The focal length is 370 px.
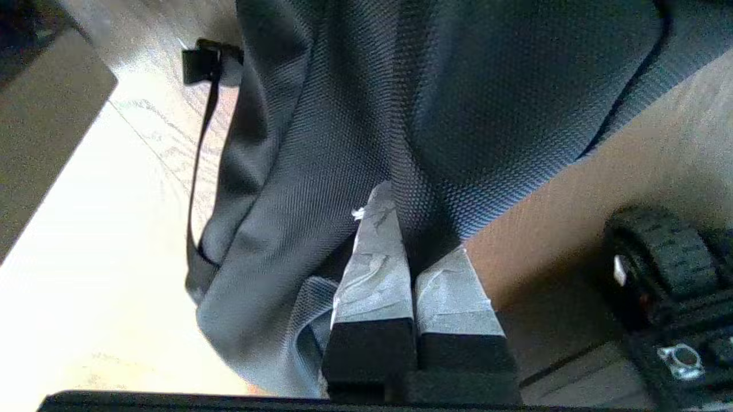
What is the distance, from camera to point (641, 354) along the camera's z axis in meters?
0.412

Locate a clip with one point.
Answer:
(200, 60)

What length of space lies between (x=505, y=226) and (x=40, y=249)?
22.17 inches

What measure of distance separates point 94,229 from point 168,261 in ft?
0.283

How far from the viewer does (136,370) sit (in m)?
0.626

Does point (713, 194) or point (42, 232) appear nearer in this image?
point (42, 232)

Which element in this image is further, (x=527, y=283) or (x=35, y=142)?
(x=527, y=283)

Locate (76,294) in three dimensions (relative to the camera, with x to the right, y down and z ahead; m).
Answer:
(-0.370, 0.106, 0.467)

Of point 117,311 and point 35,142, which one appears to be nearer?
point 35,142

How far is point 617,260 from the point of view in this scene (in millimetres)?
503

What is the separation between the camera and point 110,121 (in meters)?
0.312

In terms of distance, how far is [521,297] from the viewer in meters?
0.621

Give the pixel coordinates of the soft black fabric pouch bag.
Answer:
[401,114]

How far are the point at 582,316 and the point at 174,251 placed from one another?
0.542m

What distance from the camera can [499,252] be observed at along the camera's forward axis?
56.0 centimetres

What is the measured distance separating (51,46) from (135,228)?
0.232m

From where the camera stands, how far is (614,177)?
19.05 inches

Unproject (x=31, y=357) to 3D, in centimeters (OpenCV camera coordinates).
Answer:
(-50.8, 22.0, 55.5)

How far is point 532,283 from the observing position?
1.977ft
